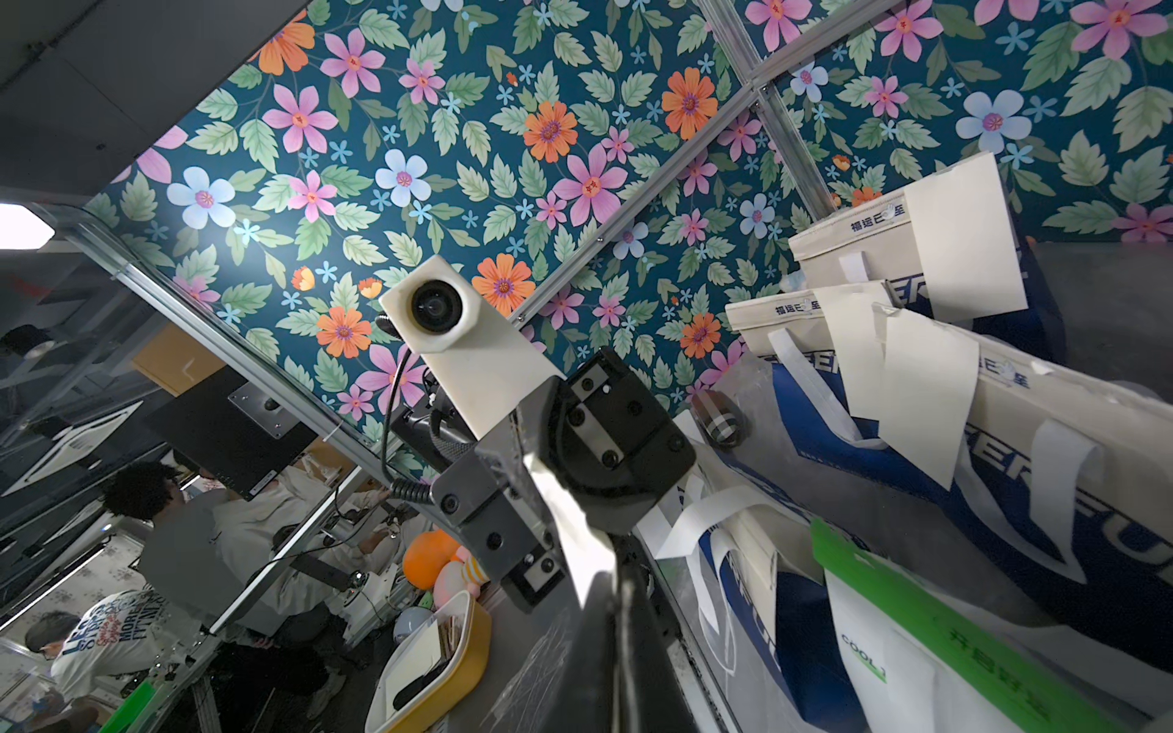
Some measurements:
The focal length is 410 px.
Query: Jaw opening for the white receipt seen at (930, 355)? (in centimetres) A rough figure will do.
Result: 7 cm
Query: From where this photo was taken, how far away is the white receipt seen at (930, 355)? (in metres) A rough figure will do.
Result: 0.30 m
